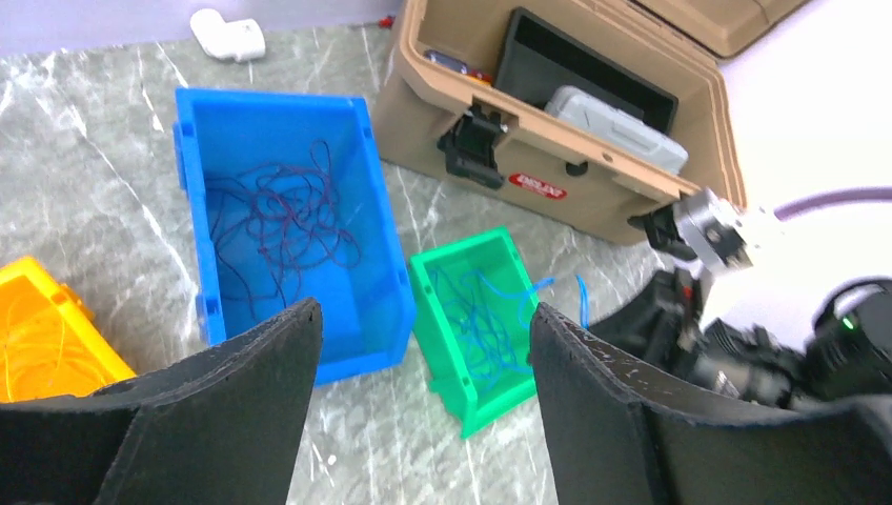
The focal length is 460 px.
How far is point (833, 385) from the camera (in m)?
0.241
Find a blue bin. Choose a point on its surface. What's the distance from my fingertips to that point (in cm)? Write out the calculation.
Where the fingertips would meet: at (426, 308), depth ≈ 14.9 cm
Blue bin: at (195, 189), depth ≈ 32.3 cm
Ahead = object depth - fingertip depth = 32.3 - 14.9 = 17.4 cm
Right of the fingertips ≈ -17.3 cm
Down from the fingertips ≈ -6.4 cm
Total distance = √(ahead² + right² + down²) = √(17.4² + (-17.3)² + (-6.4)²) = 25.4 cm
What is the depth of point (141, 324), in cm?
37.6
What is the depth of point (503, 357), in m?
0.519
